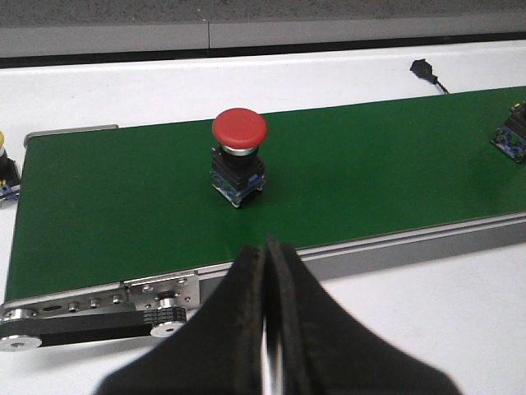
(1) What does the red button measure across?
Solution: ~1.4 in
